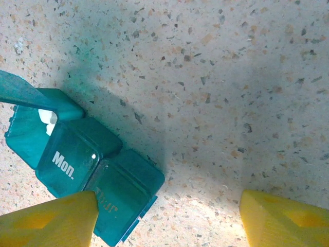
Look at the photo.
What's the sideways correction so the jaws line up with the pill box located at (87, 164) (cm)? Leave out the unit. Use signs: + is right.
-3.7

how much left or right till im lined up with the white pill located at (48, 118)
Measure in cm. Leave out the unit. Positive means right.
-6.6

What advance is still needed to bring the fingertips level with the pill box located at (87, 164) (cm)? Leave out the unit.
0.7

I'd like the distance from the camera to the white pill located at (48, 118). Measure in cm. Leave out the unit.
11.0

How far is the pill box located at (87, 164) displaced vertically from the end effector's aim, in the end effector frame (cm)? Leave out the unit. Positive means down.
-1.5

